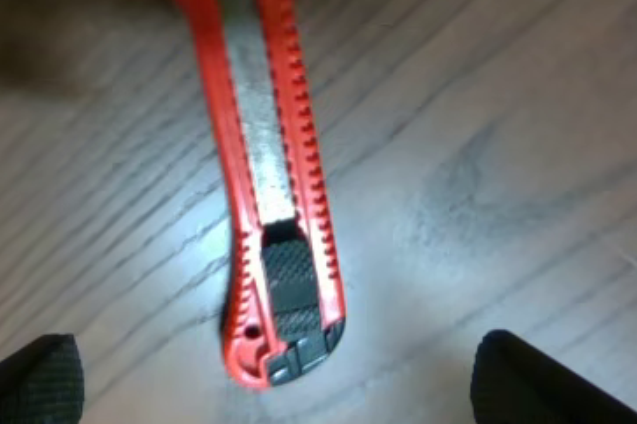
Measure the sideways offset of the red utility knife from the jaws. Something like 0.2cm right.
